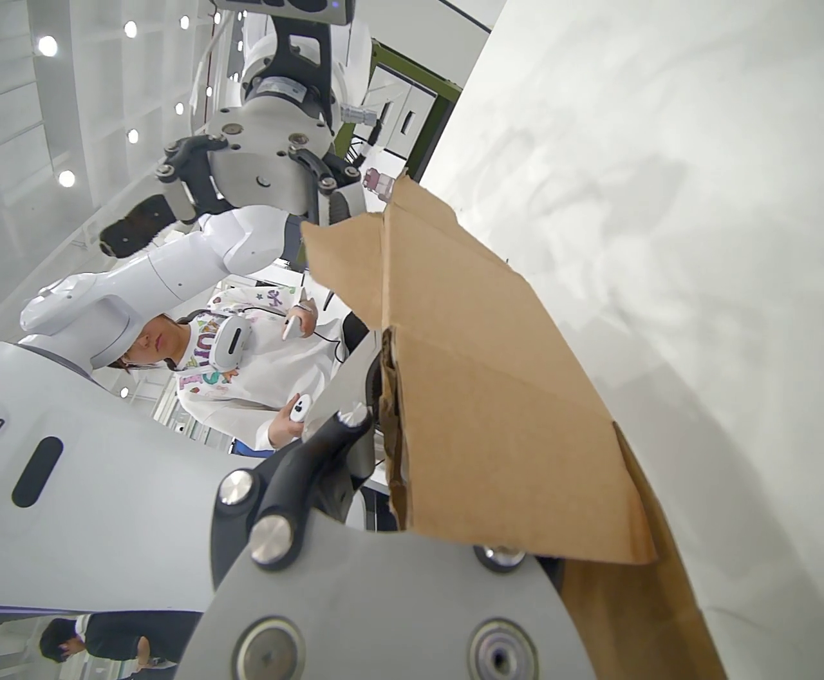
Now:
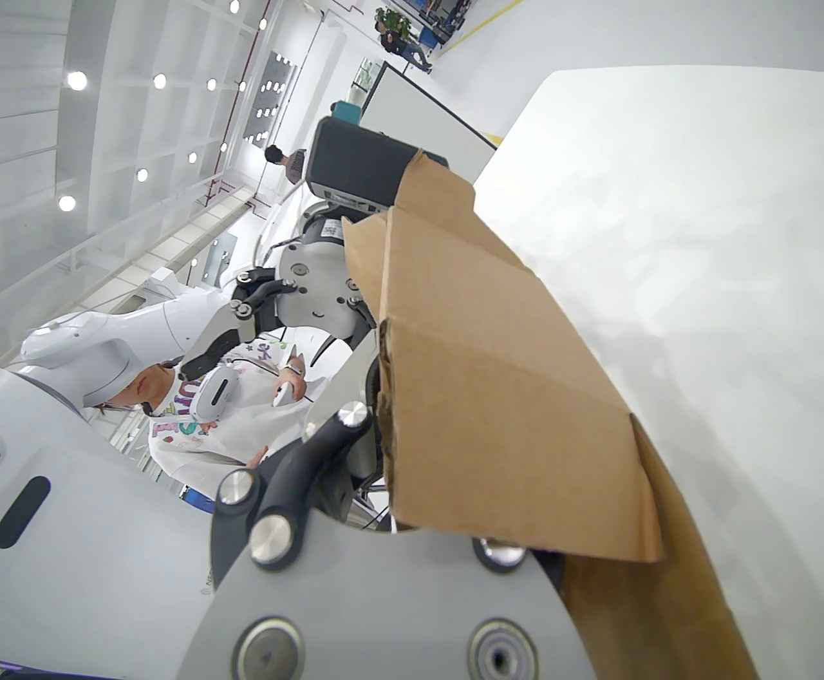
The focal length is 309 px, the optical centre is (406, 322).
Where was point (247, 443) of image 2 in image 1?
[269, 387]
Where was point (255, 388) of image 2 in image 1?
[270, 335]
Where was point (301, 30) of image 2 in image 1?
out of view
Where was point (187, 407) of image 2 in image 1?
[206, 358]
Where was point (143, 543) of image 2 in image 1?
[166, 485]
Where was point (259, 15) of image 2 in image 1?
out of view
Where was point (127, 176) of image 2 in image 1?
[119, 139]
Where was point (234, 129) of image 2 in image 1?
[216, 68]
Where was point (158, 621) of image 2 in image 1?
[191, 553]
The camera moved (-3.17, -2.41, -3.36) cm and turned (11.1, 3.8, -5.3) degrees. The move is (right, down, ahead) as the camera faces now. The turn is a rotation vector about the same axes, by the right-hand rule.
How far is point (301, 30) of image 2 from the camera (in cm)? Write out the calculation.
Same point in image 1: out of view, so can't triangulate
Depth by eye ~ 499.0 cm
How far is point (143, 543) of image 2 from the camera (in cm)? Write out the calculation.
Same point in image 1: (166, 485)
Lens distortion: too large to triangulate
Depth by eye ~ 33.6 cm
